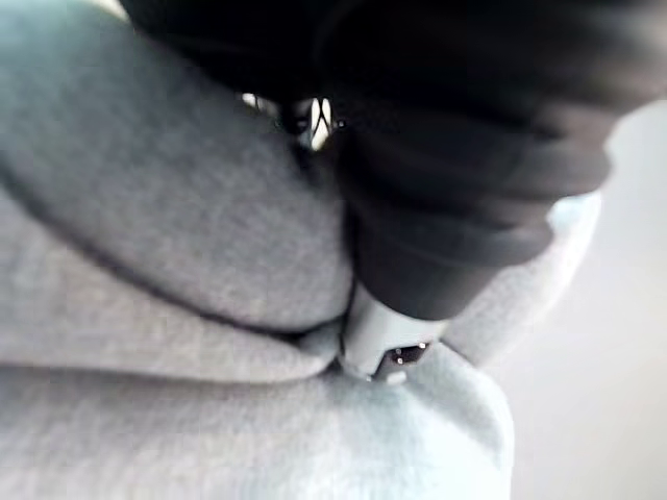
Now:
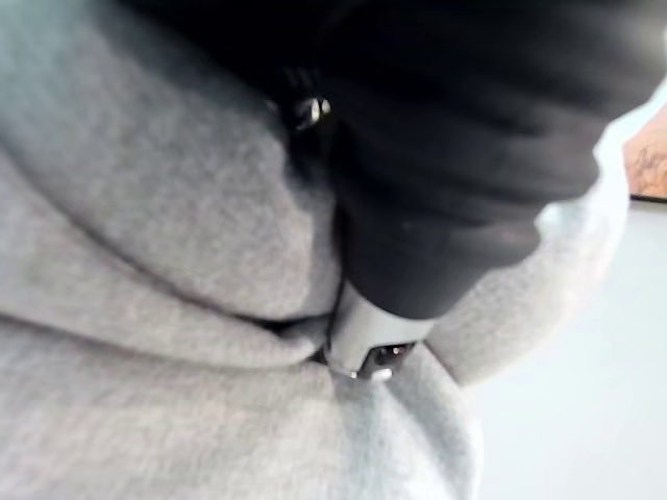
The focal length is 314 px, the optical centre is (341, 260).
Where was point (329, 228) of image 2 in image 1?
moved
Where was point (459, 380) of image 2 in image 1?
on the gripper
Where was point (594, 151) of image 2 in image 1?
on the gripper
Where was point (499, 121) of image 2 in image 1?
on the gripper
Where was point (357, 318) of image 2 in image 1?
moved
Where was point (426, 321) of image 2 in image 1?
on the gripper
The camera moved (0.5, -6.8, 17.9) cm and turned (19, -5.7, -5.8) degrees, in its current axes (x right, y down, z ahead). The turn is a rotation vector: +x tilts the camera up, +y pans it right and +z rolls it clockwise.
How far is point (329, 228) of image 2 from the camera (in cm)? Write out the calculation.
In image 1: it moved, so can't triangulate
Depth ≈ 7.5 cm
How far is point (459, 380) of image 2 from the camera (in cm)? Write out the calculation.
In image 1: it moves with the camera, so can't triangulate
Depth ≈ 10.6 cm
